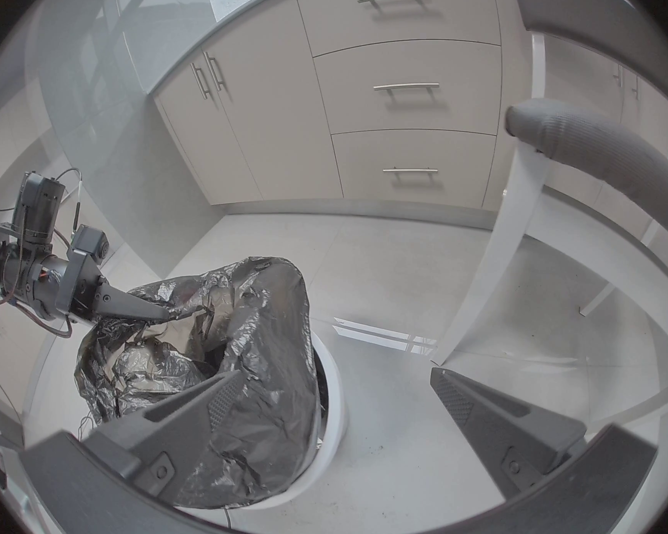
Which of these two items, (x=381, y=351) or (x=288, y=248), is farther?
(x=288, y=248)

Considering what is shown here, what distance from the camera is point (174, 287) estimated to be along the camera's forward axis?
177 millimetres

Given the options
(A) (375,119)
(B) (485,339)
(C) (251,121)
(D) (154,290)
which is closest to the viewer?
(D) (154,290)

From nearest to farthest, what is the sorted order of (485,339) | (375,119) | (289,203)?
1. (485,339)
2. (375,119)
3. (289,203)

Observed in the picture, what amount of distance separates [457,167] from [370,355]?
53.4 cm

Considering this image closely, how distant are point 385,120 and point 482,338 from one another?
1.925 ft

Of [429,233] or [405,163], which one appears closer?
[405,163]

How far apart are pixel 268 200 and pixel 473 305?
82.4cm

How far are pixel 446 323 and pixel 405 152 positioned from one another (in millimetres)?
458

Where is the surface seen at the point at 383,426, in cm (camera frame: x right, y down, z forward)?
(9.6, 30.4, 31.0)

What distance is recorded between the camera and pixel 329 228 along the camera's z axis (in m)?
0.77

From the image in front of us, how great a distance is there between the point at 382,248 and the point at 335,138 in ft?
1.21

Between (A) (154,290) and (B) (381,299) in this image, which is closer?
(A) (154,290)

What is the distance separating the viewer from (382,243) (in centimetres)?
65.2

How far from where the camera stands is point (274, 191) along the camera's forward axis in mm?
766

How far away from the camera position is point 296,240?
2.481ft

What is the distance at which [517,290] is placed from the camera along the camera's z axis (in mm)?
425

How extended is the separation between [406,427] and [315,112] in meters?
0.79

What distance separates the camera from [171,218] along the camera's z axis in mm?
788

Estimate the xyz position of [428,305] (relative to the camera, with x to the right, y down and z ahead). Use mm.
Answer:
(240, 96, 467)

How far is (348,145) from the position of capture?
53.2cm

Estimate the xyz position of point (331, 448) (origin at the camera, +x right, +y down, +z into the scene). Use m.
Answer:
(-0.002, 0.155, 0.133)

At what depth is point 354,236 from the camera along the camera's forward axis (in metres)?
0.70
